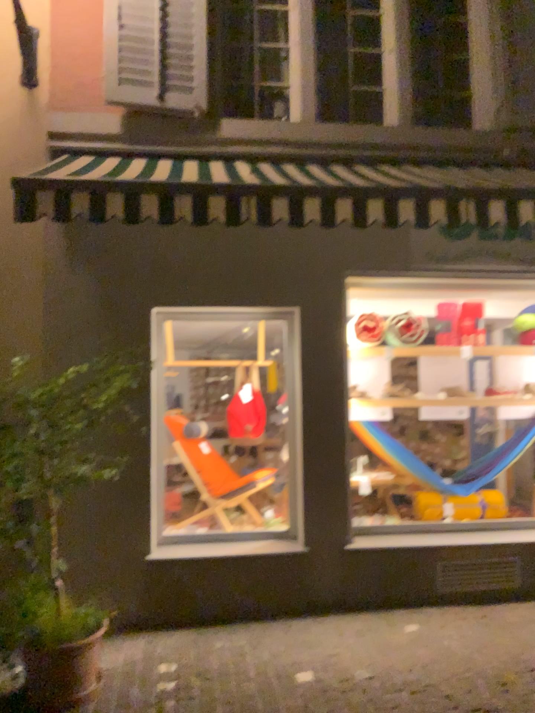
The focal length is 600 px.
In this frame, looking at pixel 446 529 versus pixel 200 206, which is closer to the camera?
pixel 200 206

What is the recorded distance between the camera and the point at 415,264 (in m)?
4.60

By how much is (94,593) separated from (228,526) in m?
1.06

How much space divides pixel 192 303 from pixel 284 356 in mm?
779

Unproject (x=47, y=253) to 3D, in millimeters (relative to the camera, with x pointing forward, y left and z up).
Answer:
(4227, 1543, 672)

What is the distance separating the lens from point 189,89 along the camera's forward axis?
4352 mm

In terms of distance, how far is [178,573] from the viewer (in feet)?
13.7

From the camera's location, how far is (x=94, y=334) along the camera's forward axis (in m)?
4.25

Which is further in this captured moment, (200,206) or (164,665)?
(164,665)

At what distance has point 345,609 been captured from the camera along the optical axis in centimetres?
431

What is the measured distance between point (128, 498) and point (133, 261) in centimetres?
168

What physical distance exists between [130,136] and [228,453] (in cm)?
252

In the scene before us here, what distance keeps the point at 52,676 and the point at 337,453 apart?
2295 mm

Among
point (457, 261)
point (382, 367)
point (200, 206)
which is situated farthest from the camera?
point (382, 367)

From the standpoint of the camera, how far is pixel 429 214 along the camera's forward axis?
3.24 meters

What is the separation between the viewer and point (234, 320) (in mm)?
4410

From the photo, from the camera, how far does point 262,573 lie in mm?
4266

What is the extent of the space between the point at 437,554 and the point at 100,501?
245 centimetres

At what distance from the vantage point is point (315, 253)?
4.47 meters

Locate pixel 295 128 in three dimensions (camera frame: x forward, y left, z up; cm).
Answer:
(449, -22, 165)

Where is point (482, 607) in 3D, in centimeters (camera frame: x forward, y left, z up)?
(427, -153, -184)

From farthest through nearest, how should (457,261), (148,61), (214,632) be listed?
(457,261) → (148,61) → (214,632)

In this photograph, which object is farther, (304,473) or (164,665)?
(304,473)
